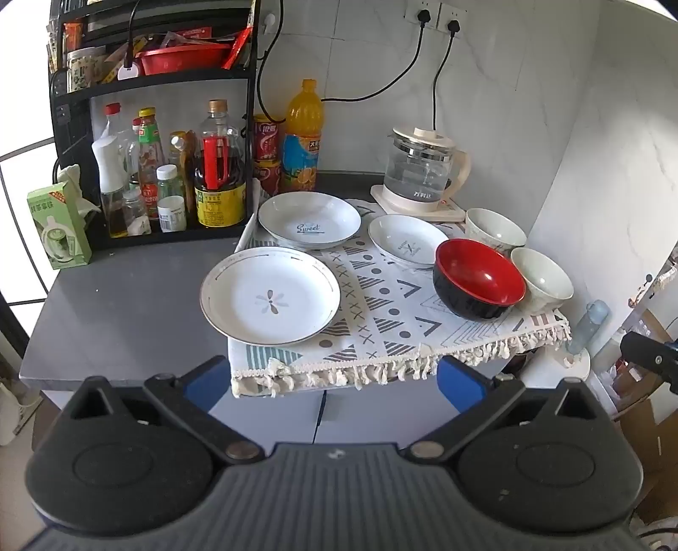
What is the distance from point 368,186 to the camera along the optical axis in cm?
80.1

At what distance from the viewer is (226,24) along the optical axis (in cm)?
44.6

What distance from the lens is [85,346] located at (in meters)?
0.353

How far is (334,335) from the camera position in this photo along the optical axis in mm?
435

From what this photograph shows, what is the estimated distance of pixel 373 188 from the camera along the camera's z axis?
0.780 metres

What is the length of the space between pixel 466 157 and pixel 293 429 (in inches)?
28.22

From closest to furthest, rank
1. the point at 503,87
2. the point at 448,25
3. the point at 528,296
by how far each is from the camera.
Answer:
the point at 528,296
the point at 448,25
the point at 503,87

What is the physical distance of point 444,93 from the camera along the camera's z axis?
2.268ft

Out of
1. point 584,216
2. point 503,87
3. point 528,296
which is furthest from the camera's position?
point 584,216

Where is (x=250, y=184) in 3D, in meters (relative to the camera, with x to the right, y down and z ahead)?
(-0.149, -0.173, 0.526)

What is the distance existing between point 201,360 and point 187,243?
10.64 inches

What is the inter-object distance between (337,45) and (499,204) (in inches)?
31.12

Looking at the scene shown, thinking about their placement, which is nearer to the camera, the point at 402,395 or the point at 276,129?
the point at 402,395

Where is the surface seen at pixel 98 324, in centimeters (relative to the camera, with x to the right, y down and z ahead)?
(-36.7, 6.4, 38.7)

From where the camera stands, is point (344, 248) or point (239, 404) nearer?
point (239, 404)

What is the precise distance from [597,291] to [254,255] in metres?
1.170

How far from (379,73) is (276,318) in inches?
23.90

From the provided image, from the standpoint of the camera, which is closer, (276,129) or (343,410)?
(343,410)

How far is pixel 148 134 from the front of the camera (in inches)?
18.03

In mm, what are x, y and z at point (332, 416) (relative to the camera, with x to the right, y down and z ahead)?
(-4, 257, 568)

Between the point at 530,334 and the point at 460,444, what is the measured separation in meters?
0.564

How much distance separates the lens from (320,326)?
41.9cm

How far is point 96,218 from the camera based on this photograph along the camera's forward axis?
554 millimetres
